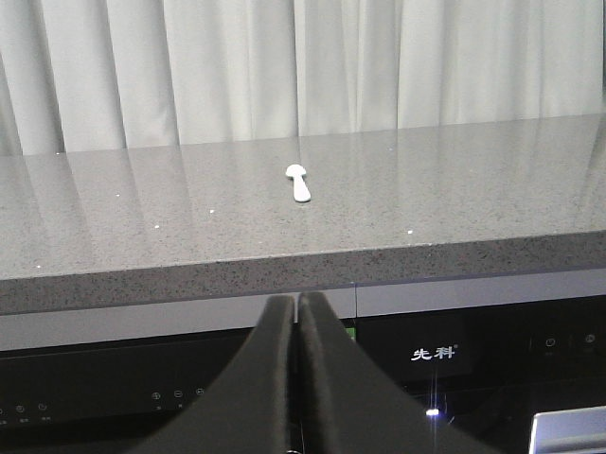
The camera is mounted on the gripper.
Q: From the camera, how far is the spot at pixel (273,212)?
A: Around 0.611 meters
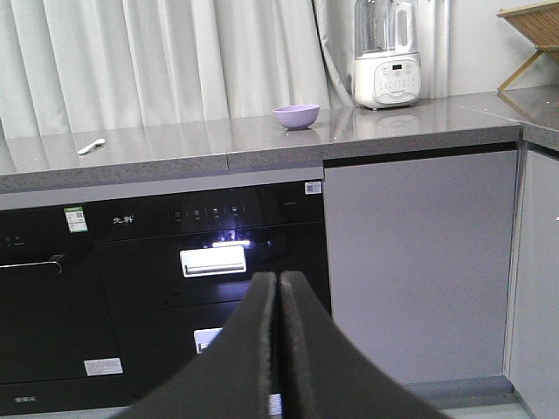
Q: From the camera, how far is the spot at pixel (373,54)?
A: Around 1.433 meters
